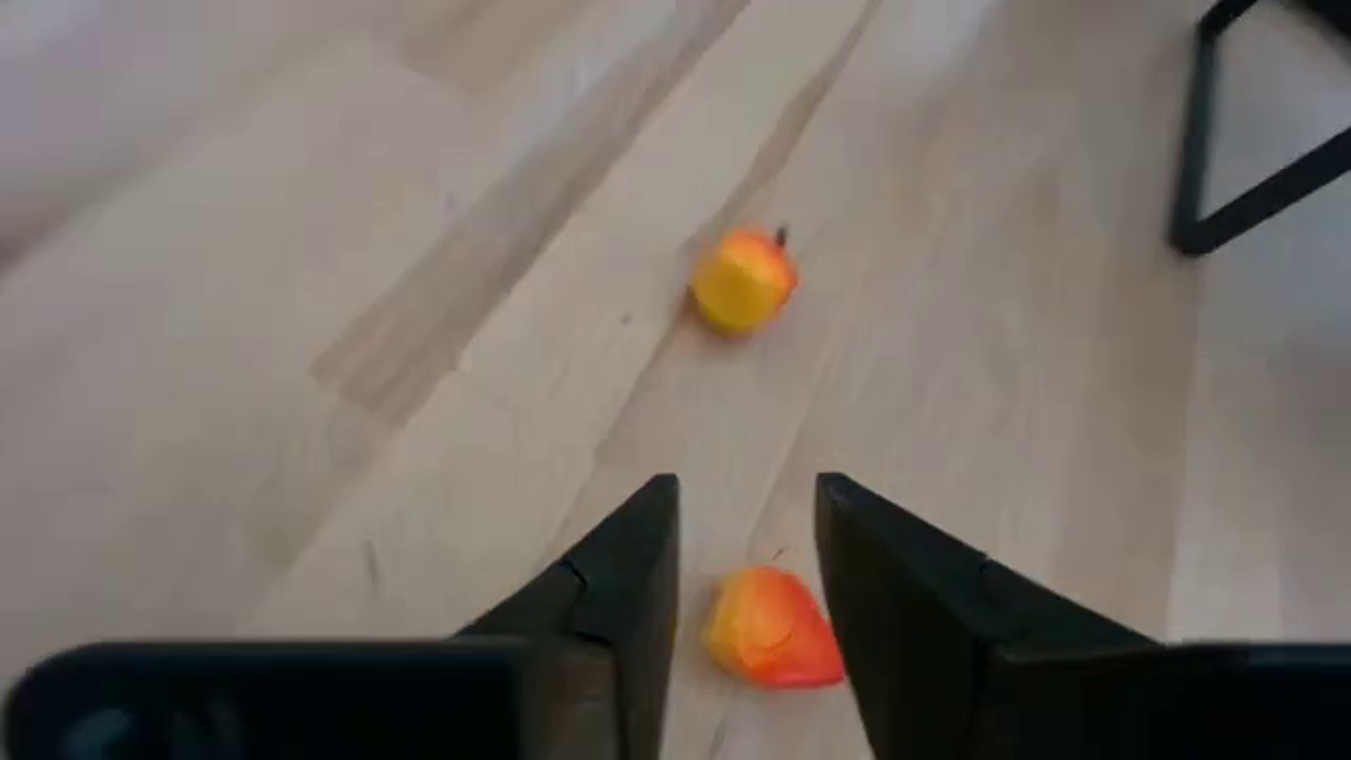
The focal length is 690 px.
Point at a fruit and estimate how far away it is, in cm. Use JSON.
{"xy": [744, 283], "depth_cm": 20.0}
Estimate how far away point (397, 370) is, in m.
0.182
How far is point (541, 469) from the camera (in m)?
0.183
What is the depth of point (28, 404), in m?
0.153
